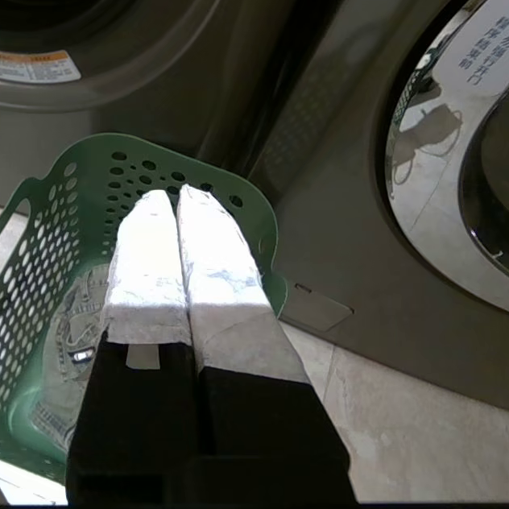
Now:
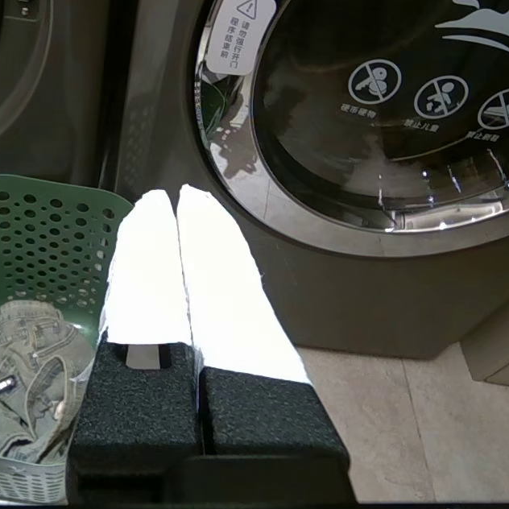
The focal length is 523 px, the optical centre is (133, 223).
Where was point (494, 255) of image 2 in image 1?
out of view
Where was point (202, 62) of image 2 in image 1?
[428, 63]
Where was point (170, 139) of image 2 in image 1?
[341, 143]
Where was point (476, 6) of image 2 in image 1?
out of view
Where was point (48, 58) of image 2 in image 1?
[213, 15]
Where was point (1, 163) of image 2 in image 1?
[124, 121]
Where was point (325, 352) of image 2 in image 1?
[438, 388]
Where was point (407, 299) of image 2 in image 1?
out of view
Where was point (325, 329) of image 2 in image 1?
[449, 370]
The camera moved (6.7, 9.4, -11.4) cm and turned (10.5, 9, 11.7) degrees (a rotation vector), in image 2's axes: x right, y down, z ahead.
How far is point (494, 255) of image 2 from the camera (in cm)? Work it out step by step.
In image 1: out of view, so can't triangulate
Estimated depth ≈ 76.1 cm
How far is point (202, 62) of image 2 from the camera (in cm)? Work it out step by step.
In image 1: (428, 63)
Lens distortion: small
Without the rotation = (428, 63) rotated by (-10.5, -9, -11.7) degrees = (294, 128)
Disparity in x = 294 - 202 = 92 px
Pixels from centre = 294 - 133 = 161 px
Depth = (focal length · move right - pixels from centre · move ahead) / disparity = (523 · 6.7 - 161 · (-11.4)) / 92 = (3504.1 - (-1835.4)) / 92 = 5339.5 / 92 = 58.0 cm
